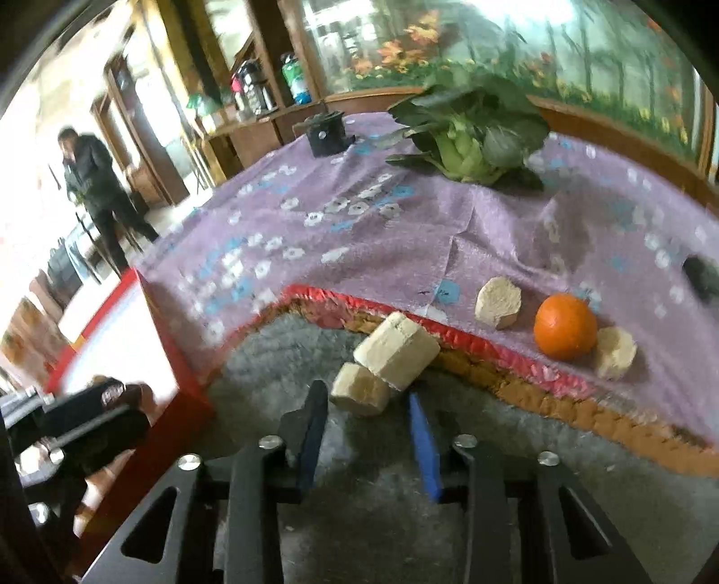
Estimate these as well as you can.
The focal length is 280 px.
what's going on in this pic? A black gripper is pointed at some pale chunks at the edge of a purple floral tablecloth, with a round orange fruit and leafy greens further back and a person in dark clothes standing in the background.
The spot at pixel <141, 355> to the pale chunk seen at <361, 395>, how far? around 204 millimetres
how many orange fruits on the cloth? There is one orange fruit on the cloth.
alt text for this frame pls Gripper jaws reaching toward pale chunks on a table with a purple floral cloth, an orange fruit and a leafy green vegetable.
